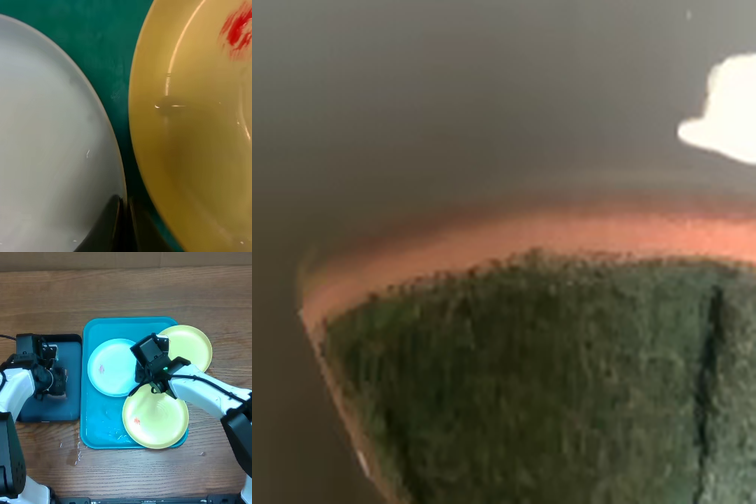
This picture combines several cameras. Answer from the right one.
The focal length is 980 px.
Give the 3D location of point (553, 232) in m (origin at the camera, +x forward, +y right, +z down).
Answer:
(0.092, 0.005, -0.002)

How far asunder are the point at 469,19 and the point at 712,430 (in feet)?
0.15

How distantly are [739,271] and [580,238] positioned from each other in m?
0.01

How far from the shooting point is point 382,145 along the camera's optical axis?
9.8 cm

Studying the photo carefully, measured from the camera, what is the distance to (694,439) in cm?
8.7

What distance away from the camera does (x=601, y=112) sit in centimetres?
9.7

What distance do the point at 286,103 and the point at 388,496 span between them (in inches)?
1.54

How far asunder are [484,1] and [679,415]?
0.142 ft

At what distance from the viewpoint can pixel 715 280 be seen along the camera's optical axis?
0.09 metres

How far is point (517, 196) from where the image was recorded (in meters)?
0.10

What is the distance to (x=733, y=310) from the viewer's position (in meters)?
0.09

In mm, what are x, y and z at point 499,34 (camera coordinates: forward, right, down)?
(97, 0, -21)

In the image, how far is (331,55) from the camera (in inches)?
3.83

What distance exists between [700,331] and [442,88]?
3.4 cm

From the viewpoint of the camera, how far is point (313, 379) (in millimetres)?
99

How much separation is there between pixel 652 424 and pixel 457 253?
0.02 m

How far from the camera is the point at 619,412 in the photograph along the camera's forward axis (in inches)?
3.41

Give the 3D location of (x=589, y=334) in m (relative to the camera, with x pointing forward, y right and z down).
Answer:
(0.088, 0.008, 0.008)
